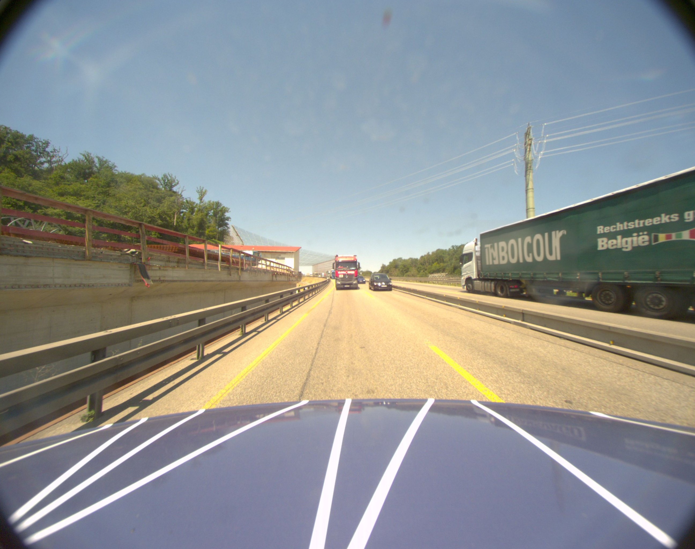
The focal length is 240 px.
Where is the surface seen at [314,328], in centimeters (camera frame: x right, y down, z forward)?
(-111, 166, 793)

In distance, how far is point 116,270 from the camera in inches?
338

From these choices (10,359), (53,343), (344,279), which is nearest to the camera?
(10,359)

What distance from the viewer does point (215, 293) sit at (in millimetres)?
17621

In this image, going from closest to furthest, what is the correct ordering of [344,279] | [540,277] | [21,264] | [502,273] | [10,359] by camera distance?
[21,264], [10,359], [540,277], [502,273], [344,279]

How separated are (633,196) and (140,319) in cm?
1903

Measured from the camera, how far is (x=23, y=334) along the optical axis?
6.84m

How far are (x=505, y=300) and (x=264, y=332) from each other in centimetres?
1293

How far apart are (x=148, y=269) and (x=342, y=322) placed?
8.26 meters

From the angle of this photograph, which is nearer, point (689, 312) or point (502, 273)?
point (689, 312)

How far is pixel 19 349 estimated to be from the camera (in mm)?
6759

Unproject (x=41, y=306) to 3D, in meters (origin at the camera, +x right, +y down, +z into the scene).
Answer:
(-8.76, 0.83, 6.96)

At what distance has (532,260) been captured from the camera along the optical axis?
1165 centimetres

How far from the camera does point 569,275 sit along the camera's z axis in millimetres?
9781

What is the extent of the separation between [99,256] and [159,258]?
2747 millimetres

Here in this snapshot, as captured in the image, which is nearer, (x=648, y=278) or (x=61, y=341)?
(x=648, y=278)

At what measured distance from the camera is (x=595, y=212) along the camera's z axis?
28.6ft

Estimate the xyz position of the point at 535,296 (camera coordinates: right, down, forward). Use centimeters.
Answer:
(945, 97, 1239)

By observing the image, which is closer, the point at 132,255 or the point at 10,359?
the point at 10,359

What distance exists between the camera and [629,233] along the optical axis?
7.63 metres

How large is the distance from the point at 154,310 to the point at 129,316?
1.42m

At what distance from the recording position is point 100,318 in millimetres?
9148

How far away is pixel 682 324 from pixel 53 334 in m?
18.8
